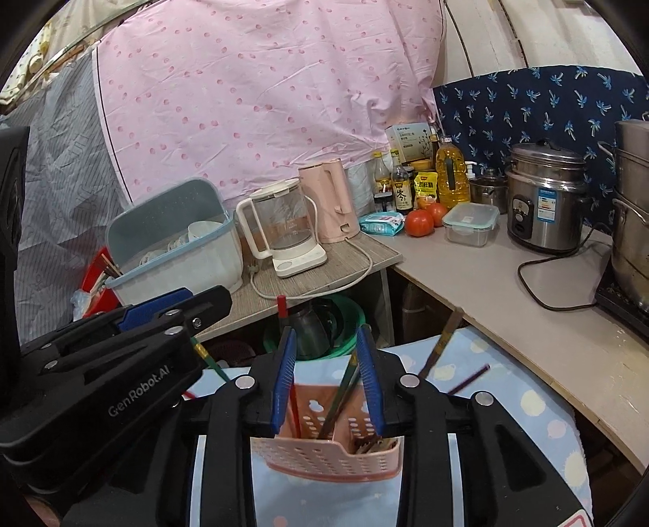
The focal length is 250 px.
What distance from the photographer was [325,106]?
0.758 m

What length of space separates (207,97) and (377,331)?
989 mm

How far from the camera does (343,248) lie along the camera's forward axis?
71.8 centimetres

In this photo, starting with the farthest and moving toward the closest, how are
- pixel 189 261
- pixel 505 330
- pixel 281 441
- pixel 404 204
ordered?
pixel 404 204 → pixel 189 261 → pixel 505 330 → pixel 281 441

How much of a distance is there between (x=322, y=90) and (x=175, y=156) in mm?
557

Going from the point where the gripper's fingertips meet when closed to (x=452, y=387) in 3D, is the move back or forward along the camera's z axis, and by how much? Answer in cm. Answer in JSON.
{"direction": "forward", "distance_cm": 19.6}

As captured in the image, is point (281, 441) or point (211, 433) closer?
point (211, 433)

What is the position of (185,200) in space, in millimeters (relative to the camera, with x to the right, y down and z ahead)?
(-425, -219, 649)

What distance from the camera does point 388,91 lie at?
2.632 ft

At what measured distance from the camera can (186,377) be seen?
66 mm

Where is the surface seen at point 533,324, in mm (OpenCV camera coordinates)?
(363, 92, 325)

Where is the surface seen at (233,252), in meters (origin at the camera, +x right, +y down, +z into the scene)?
(-0.238, -0.051, 0.614)

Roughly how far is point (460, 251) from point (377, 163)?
0.537 metres

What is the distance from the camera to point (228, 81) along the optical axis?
60.0 centimetres

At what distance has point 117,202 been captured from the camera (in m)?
0.622

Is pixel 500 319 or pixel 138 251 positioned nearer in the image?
pixel 500 319

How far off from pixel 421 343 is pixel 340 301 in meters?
0.458

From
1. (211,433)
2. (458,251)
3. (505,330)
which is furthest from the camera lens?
(458,251)

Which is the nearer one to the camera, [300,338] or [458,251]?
[458,251]

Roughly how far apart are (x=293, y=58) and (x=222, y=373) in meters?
0.956

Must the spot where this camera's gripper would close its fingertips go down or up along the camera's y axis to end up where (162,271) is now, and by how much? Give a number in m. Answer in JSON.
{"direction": "up", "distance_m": 0.040}

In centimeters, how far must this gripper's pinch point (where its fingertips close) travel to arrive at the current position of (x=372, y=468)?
20.8

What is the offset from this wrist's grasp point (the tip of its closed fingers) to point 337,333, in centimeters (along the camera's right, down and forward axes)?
(3.4, 16.3, 68.3)

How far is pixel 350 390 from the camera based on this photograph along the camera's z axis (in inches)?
8.90

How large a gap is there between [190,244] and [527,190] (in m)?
0.811

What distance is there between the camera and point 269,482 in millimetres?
253

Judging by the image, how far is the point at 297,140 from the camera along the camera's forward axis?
0.781 m
